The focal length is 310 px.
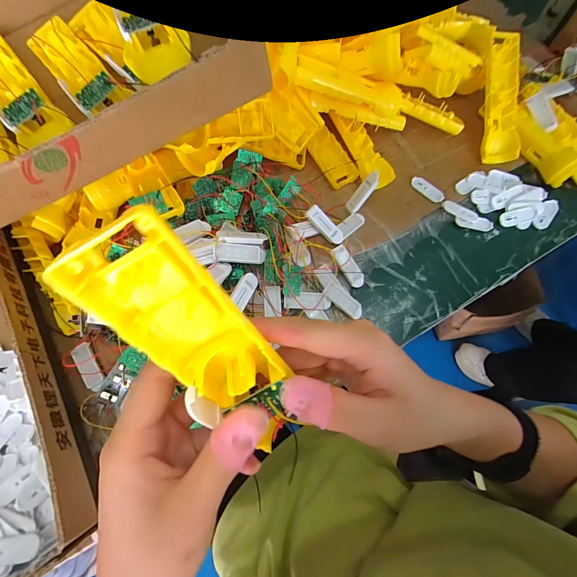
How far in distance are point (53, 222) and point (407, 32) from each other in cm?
51.5

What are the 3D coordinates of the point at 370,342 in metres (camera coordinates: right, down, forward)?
(0.041, 0.027, 0.154)

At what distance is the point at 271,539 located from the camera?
39.3cm

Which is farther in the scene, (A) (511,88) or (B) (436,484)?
(A) (511,88)

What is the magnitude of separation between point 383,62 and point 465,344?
3.379 feet

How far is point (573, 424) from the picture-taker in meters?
0.26

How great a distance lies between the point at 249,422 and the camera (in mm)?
138

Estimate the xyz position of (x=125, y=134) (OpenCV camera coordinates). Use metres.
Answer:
(-0.136, -0.129, 0.256)

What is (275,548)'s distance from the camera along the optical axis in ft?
1.26

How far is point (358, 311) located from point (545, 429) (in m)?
0.20

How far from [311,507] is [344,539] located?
0.06 meters

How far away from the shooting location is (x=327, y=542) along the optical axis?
1.204 ft

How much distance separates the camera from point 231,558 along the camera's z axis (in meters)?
0.42

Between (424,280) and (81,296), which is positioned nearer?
(81,296)

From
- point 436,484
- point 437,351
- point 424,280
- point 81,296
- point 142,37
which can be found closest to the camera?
point 81,296

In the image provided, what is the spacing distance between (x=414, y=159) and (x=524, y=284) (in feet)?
2.98

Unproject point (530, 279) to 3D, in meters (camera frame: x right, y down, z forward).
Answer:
(0.827, -0.032, 1.046)

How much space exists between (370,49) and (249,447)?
454mm

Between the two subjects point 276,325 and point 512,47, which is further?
point 512,47

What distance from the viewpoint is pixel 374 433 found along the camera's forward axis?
0.15 meters

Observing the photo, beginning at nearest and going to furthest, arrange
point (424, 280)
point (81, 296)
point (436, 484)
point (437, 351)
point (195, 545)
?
point (81, 296)
point (195, 545)
point (436, 484)
point (424, 280)
point (437, 351)

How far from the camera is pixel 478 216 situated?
0.42 meters

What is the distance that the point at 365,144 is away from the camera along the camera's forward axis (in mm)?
440
